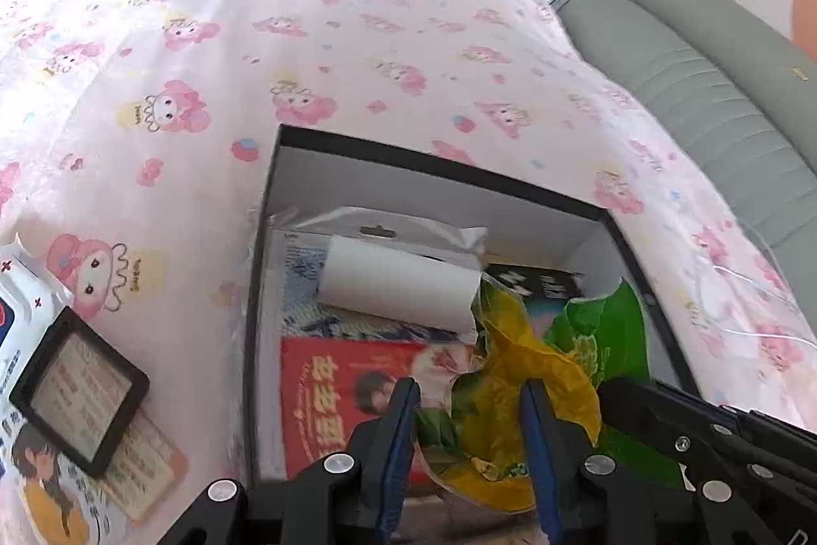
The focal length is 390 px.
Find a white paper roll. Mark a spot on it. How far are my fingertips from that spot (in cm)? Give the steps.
Where the fingertips would meet: at (466, 390), depth: about 13.1 cm
White paper roll: at (368, 278), depth: about 22.7 cm
Ahead = object depth - fingertip depth = 22.7 - 13.1 = 9.6 cm
Right of the fingertips: about -5.8 cm
Down from the fingertips: about -4.1 cm
Total distance = sqrt(ahead^2 + right^2 + down^2) = sqrt(9.6^2 + (-5.8)^2 + (-4.1)^2) = 11.9 cm
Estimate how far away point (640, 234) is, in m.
0.476
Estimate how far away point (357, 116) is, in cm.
40.2
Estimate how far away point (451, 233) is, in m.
0.320
